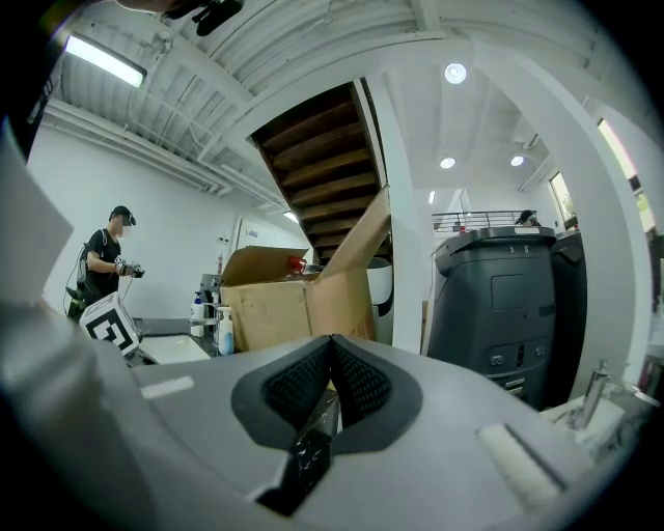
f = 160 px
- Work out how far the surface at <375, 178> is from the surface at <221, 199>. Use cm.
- 253.9 cm
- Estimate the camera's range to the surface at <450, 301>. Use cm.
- 55.7 cm
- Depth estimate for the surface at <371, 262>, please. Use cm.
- 128.1 cm
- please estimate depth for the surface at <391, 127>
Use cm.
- 60.5 cm
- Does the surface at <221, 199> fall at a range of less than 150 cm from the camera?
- No
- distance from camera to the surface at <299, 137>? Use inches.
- 56.4 in
